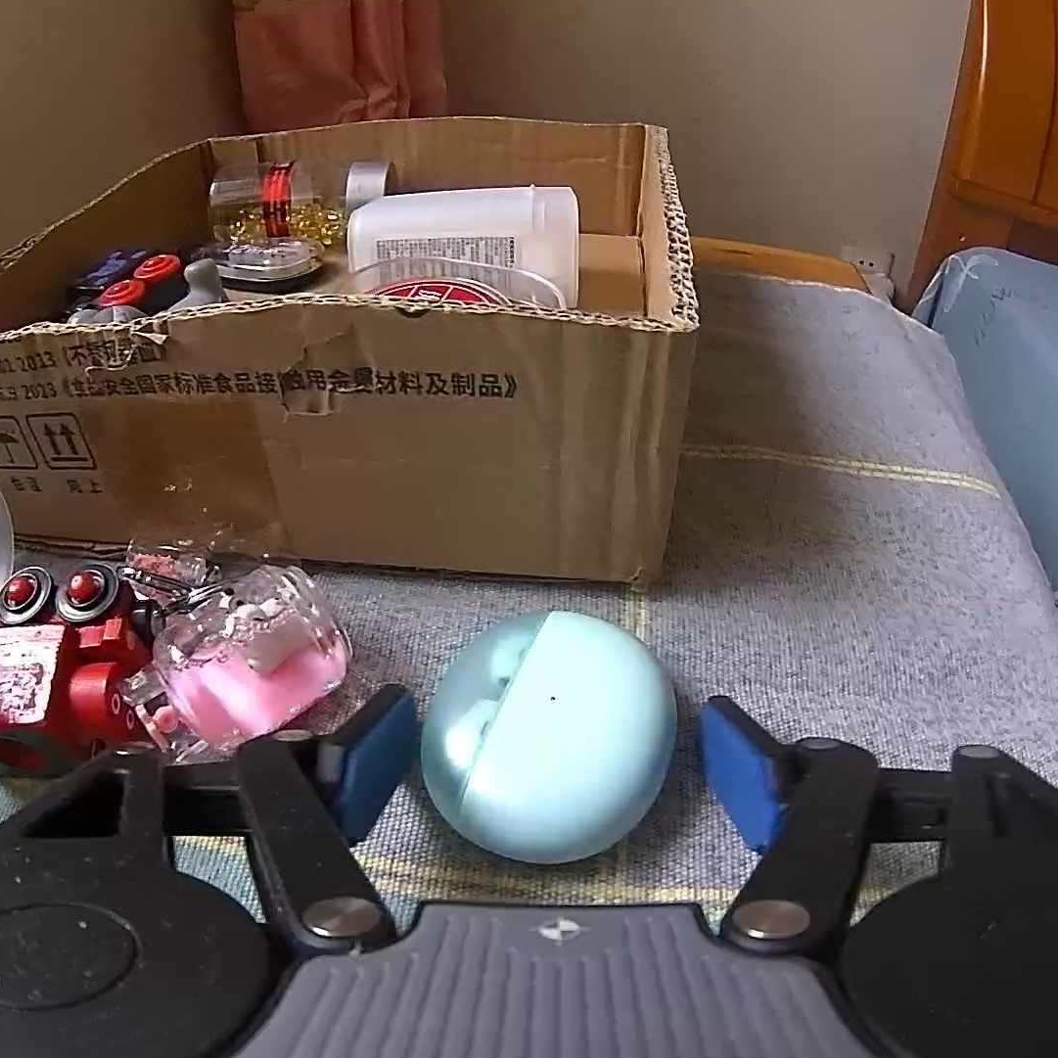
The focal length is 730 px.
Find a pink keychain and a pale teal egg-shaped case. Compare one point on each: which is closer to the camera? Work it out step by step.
Pink keychain: pixel (252, 667), depth ~ 14.2 cm
Pale teal egg-shaped case: pixel (548, 731), depth ~ 12.2 cm
Depths: 12.2 < 14.2
Closer to the camera: pale teal egg-shaped case
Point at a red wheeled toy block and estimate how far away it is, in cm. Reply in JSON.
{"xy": [45, 688], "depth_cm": 12.8}
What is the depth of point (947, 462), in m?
0.24
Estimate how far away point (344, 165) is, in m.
0.33
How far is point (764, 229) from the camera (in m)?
1.01
